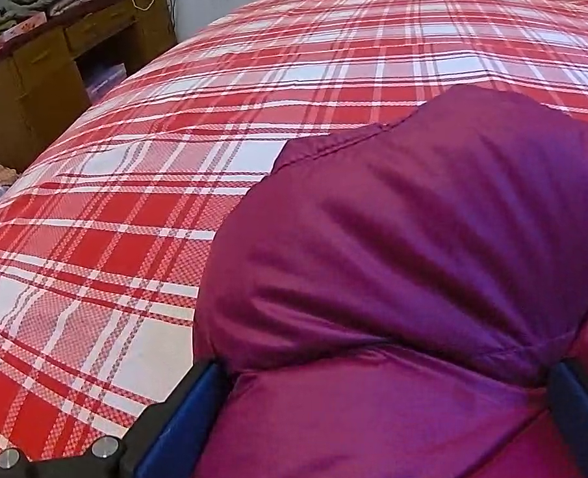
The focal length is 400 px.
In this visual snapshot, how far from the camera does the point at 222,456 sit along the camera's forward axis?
0.267 ft

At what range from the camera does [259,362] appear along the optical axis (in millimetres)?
93

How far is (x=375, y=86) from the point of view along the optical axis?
0.344m

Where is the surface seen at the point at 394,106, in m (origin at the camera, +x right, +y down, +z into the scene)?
(0.078, -0.108, 0.306)

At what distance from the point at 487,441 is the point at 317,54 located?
1.520ft

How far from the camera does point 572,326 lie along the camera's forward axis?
84 mm

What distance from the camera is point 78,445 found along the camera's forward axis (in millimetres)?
148

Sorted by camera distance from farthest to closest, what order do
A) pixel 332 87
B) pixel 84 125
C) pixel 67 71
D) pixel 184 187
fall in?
pixel 67 71 → pixel 84 125 → pixel 332 87 → pixel 184 187

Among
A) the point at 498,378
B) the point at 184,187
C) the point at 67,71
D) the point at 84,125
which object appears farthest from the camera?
the point at 67,71

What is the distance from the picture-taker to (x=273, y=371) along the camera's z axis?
91mm

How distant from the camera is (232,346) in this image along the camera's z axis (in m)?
0.095

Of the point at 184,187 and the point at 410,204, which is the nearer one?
the point at 410,204

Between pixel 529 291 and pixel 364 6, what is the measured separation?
2.422 ft

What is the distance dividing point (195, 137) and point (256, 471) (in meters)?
0.305

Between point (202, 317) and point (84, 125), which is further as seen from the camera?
point (84, 125)

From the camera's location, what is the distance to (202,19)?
1983 millimetres

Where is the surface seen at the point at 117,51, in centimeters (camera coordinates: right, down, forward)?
(-97.5, -95.1, 179.5)

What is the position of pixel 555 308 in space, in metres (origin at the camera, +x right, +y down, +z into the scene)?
(0.064, 0.018, 0.084)

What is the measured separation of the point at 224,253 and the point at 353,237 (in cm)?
3.5

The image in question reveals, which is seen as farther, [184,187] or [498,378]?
[184,187]

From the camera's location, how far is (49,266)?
9.77 inches

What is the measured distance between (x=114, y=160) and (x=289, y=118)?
169 mm

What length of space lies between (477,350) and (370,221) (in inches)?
1.57
